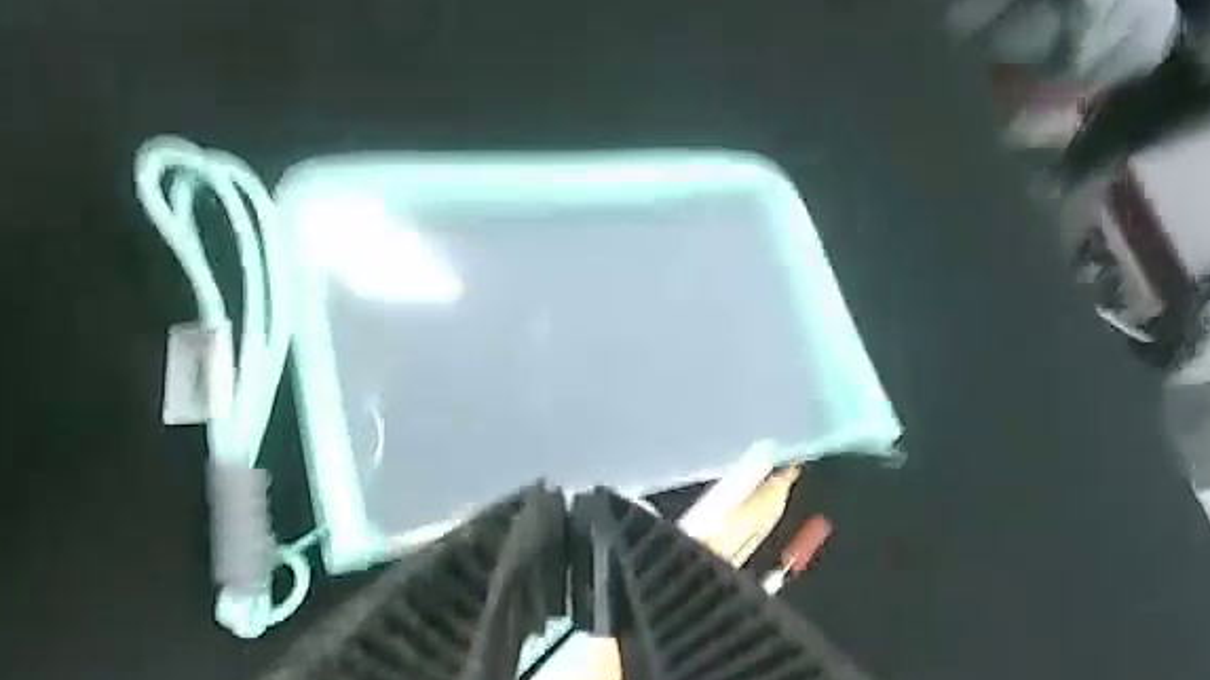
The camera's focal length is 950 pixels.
What's the end-to-end length of the white tag?
1.2 inches.
Distance of the white tag from the lens?
Roughly 11.7 inches.
